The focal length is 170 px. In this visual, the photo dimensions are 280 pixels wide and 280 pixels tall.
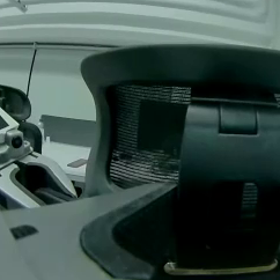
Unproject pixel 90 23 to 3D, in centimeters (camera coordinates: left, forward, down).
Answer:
(57.7, 162.6, -108.4)

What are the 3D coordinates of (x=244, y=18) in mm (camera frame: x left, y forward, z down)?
(-758, 1008, -991)

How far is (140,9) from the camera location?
4.494ft

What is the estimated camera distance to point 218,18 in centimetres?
122.0

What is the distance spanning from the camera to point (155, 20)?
139.4cm

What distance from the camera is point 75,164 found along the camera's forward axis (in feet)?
3.918

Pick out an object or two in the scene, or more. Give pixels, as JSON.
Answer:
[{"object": "dark support", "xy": [233, 190]}]

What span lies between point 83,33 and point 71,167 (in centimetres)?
128.5

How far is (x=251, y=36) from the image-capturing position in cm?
120.8

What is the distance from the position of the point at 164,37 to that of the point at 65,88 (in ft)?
3.790

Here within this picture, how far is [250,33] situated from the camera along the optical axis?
1.179 m

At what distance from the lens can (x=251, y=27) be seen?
1.158 meters

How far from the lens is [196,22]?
1283 mm
